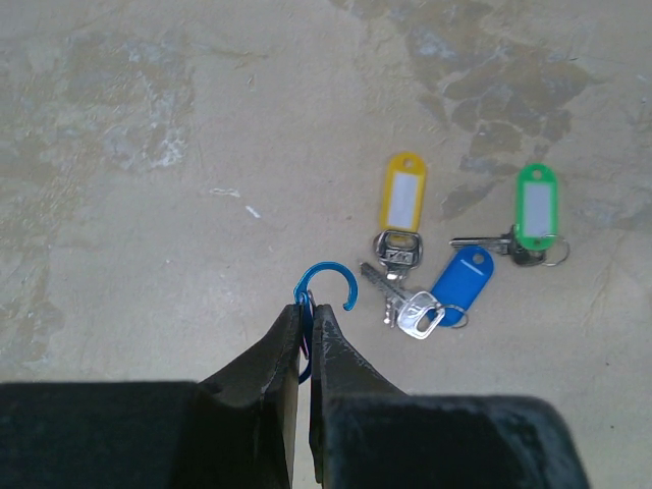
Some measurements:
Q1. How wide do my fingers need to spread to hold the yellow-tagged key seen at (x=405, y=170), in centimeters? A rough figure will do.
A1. 2 centimeters.

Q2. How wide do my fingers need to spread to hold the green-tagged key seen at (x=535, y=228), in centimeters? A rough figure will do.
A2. 2 centimeters.

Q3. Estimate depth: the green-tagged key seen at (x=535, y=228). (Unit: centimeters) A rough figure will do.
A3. 22 centimeters.

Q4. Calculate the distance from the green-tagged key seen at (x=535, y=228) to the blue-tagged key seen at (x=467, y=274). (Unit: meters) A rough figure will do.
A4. 0.05 meters.

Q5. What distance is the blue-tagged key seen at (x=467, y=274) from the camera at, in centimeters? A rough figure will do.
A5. 22 centimeters.

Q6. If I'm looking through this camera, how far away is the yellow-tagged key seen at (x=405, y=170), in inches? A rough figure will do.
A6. 9 inches.

